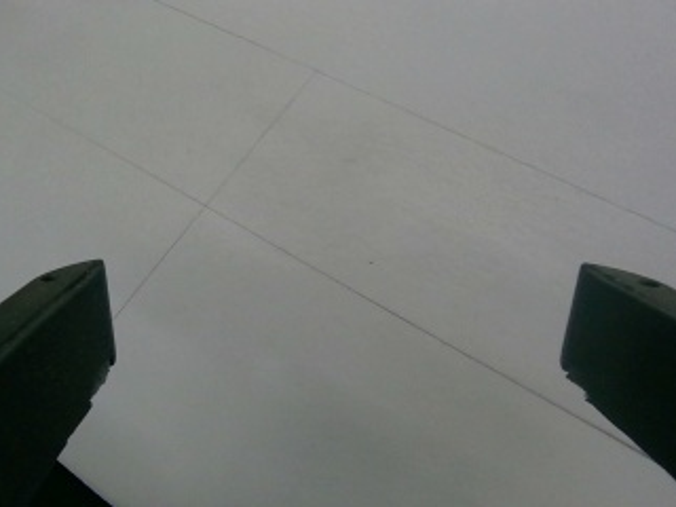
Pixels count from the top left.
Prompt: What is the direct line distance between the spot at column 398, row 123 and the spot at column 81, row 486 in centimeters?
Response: 19.6 centimeters.

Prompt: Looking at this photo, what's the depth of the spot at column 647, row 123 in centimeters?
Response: 22.7 centimeters.

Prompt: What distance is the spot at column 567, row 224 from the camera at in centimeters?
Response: 20.2 centimeters.

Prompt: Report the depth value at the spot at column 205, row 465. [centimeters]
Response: 15.5 centimeters.

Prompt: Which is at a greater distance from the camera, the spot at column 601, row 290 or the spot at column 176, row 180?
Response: The spot at column 176, row 180.

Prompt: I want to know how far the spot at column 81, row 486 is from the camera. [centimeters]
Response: 14.9 centimeters.

